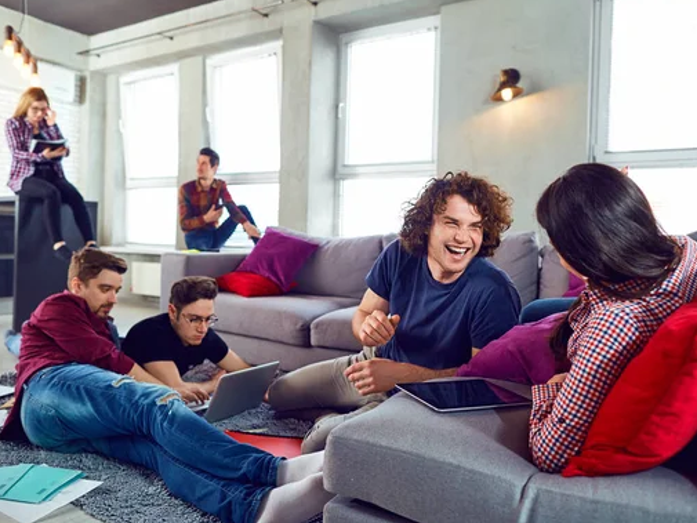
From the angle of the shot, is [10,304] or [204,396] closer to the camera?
[204,396]

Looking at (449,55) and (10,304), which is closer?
(449,55)

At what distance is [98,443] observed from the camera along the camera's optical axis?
6.88ft

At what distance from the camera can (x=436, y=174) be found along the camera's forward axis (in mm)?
4920

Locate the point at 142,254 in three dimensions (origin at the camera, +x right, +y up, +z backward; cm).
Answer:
(-236, 8, -676)

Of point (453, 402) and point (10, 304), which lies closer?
point (453, 402)

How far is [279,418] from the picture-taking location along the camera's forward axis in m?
2.56

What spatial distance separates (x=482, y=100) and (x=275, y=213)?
2.48 m

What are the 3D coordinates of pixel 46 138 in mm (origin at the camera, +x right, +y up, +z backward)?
(-2397, 975, -4678)

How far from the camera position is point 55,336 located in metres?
2.15

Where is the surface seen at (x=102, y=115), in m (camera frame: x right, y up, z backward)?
(-3.08, 1.83, -7.38)

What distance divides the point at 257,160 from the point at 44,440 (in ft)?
14.5

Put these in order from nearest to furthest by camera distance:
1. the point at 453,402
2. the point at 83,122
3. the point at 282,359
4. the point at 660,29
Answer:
the point at 453,402 < the point at 282,359 < the point at 660,29 < the point at 83,122

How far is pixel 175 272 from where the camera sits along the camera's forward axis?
383 cm

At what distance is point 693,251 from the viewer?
3.91 ft

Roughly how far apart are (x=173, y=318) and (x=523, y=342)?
163 cm

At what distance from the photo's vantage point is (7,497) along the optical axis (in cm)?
175

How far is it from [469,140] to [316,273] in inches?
67.3

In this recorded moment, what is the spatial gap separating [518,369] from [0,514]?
1.51 metres

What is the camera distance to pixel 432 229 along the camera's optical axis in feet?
6.41

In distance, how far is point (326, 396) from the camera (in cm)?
242

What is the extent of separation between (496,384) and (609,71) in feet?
11.3

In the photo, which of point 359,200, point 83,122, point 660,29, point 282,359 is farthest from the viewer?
point 83,122
